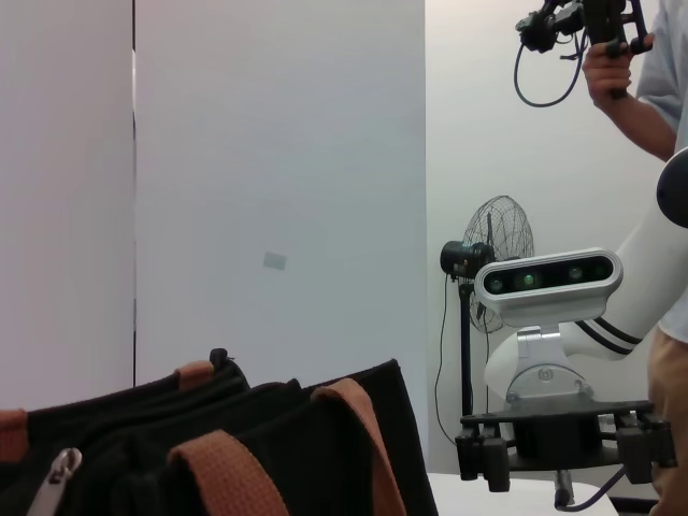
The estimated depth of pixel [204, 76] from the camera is 90.4cm.
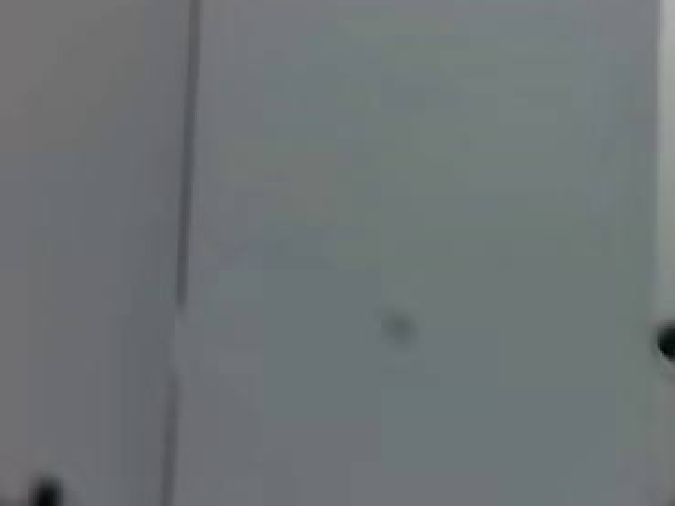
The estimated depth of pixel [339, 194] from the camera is 97.2cm.
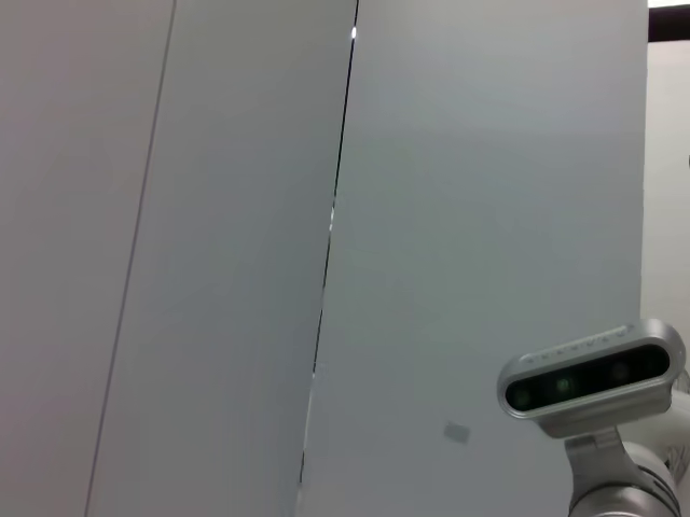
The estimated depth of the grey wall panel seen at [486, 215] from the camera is 86.7cm.
